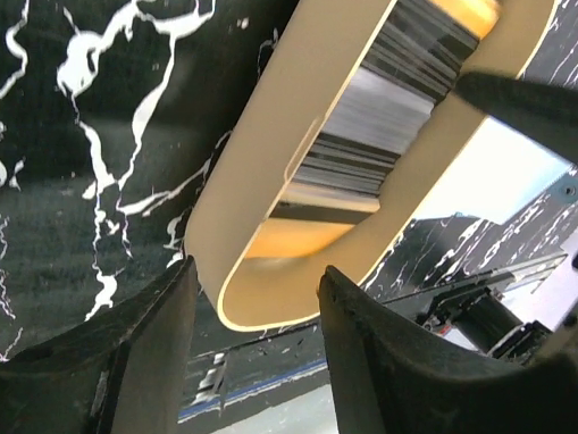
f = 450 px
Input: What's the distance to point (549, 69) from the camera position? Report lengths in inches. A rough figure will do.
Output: Somewhere near 12 inches.
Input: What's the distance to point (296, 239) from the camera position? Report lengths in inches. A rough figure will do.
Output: Somewhere near 9 inches.
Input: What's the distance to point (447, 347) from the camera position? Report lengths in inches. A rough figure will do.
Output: Somewhere near 3 inches.
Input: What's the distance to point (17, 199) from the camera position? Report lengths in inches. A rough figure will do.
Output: Somewhere near 6 inches.
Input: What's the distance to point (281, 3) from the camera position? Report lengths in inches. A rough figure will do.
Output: Somewhere near 6 inches.
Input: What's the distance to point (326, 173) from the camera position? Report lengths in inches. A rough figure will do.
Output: Somewhere near 8 inches.
